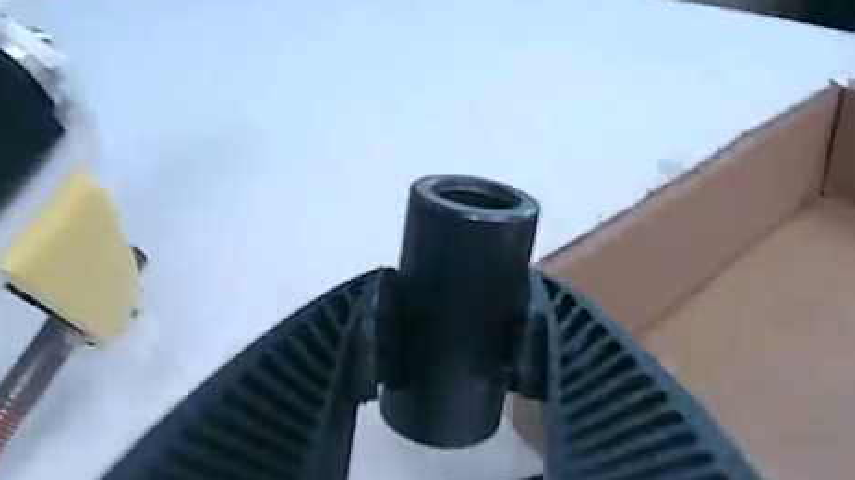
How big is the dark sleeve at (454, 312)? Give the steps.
Physical size ≈ 3.9 cm
Endpoints: (446, 448), (463, 175)
Apparent size = √((463 − 446)² + (448 − 175)²) = 274 px
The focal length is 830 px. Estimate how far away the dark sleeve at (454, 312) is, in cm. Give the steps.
Depth = focal length × physical size / apparent size = 830 × 3.9 / 274 = 11.8 cm
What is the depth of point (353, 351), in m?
0.11
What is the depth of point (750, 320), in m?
0.23
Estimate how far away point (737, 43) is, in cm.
39.4
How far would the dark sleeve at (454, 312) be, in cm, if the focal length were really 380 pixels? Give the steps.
Depth = focal length × physical size / apparent size = 380 × 3.9 / 274 = 5.4 cm
